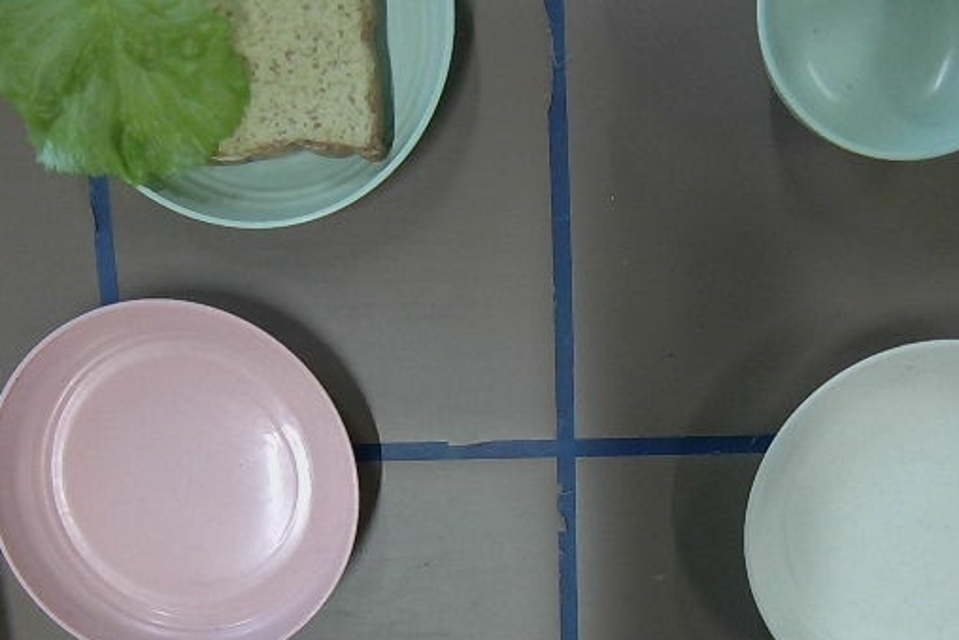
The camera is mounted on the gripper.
[request] Tell me the width of the pink plate at (168, 486) in the real world.
[a] 20 centimetres
[b] 11 centimetres
[reply] a
[request] For this image, determine the depth of the white plate at (942, 525).
[a] 48 centimetres
[b] 22 centimetres
[reply] a
